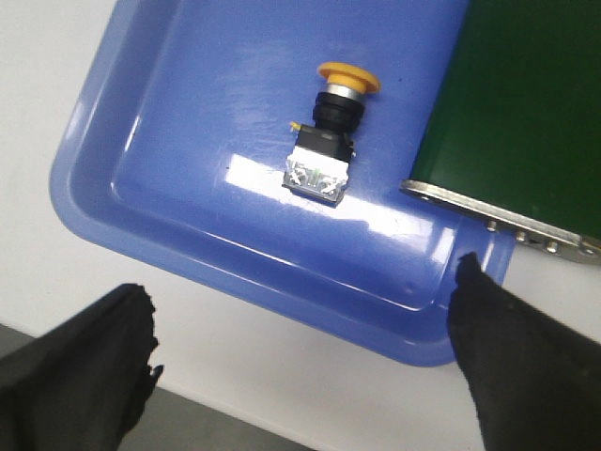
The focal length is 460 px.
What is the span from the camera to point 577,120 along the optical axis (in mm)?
216

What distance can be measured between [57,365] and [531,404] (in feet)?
0.26

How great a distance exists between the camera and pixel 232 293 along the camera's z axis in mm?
261

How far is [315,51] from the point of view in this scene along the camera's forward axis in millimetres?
299

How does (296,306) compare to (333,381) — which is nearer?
(296,306)

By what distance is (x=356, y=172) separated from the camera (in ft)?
0.95

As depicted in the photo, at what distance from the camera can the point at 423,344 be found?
9.85 inches

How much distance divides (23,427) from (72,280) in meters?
0.26

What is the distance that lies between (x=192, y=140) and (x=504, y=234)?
0.20 m

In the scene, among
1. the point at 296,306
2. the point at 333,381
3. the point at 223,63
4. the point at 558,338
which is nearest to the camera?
the point at 558,338

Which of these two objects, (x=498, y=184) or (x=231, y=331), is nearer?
(x=498, y=184)

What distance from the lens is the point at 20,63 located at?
1.034 feet

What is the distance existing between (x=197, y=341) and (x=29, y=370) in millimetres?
231

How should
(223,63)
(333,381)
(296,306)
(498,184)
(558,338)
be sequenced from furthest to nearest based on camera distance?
(223,63)
(333,381)
(296,306)
(498,184)
(558,338)

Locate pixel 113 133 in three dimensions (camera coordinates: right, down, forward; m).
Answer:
(-0.119, -0.045, 0.293)

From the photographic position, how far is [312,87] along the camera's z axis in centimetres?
29.7

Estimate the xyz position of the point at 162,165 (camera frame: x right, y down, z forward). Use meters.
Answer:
(-0.090, -0.025, 0.300)

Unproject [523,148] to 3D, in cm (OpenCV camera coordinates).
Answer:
(10.4, -2.6, 21.7)

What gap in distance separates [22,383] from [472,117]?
8.23 inches

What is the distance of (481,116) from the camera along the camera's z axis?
0.22 metres

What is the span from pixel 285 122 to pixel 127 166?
0.11 meters

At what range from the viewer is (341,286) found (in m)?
0.28

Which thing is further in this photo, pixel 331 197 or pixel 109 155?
pixel 109 155
